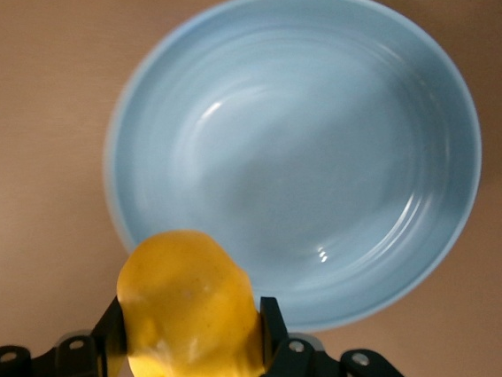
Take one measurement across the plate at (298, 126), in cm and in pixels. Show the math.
Physical span: about 18.8 cm
Opposite edges: (138, 69), (461, 229)
Apparent span = sqrt((461 - 138)^2 + (229 - 69)^2) = 360 px
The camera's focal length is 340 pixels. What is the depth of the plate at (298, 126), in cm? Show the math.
Depth = focal length * physical span / apparent span = 340 * 18.8 / 360 = 17.8 cm
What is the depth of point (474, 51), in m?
0.171
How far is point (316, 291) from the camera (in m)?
0.224
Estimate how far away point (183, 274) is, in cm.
12.9
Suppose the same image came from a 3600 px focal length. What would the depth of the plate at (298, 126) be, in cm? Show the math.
Depth = focal length * physical span / apparent span = 3600 * 18.8 / 360 = 188.0 cm
